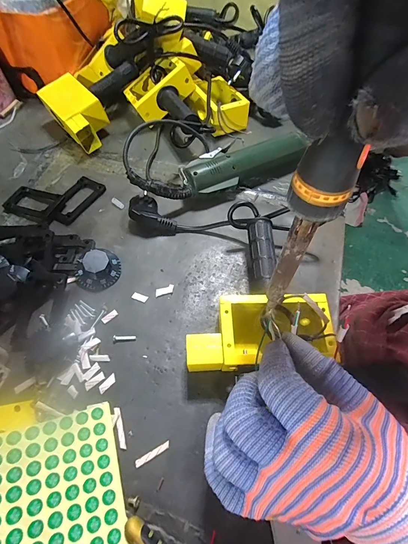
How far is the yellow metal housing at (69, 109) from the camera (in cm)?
45.6
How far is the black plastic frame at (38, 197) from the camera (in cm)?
38.8
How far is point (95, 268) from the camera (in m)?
0.308
